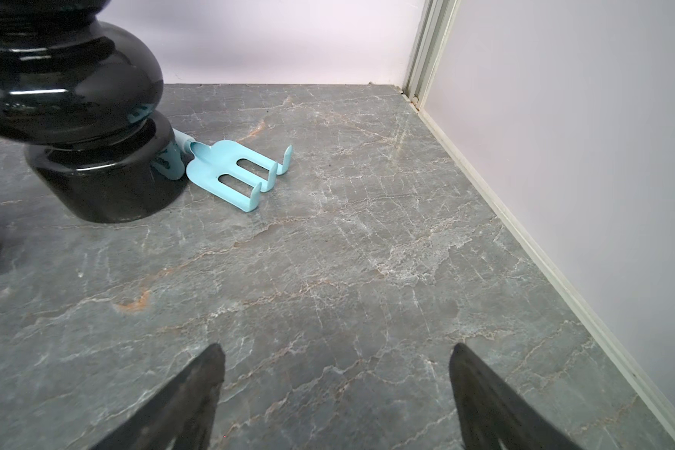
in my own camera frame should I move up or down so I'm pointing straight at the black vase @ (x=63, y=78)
up
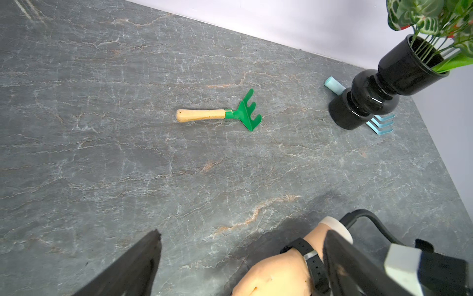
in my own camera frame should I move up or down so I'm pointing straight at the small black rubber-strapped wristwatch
down
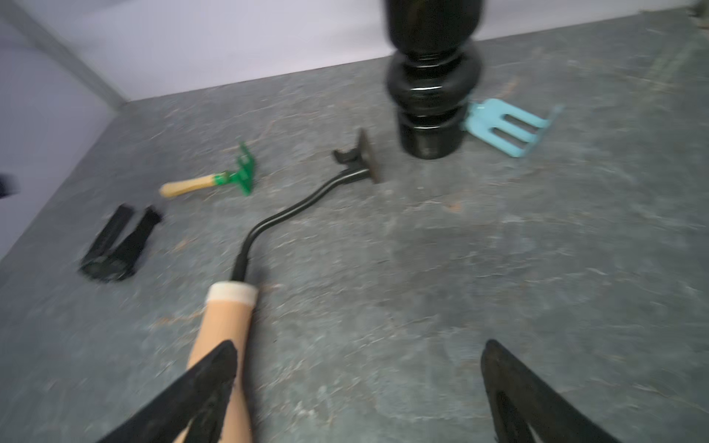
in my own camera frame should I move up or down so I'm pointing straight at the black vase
up
